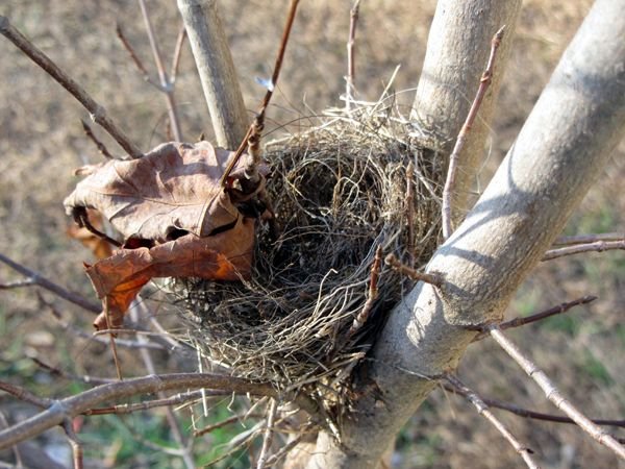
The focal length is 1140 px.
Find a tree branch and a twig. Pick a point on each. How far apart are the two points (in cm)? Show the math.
Tree branch: pixel (556, 394), depth ≈ 31.9 cm
Twig: pixel (464, 134), depth ≈ 35.1 cm
Gap in the image plane ≈ 7.8 cm
Depth gap = 35.1 − 31.9 = 3.2 cm
Distance = √(gap in the image plane² + depth gap²) = √(7.8² + 3.2²) = 8.4 cm
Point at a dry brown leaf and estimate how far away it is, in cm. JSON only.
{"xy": [166, 221], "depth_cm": 37.7}
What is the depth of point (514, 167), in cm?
31.2
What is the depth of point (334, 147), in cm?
44.4
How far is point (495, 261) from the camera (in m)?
0.327
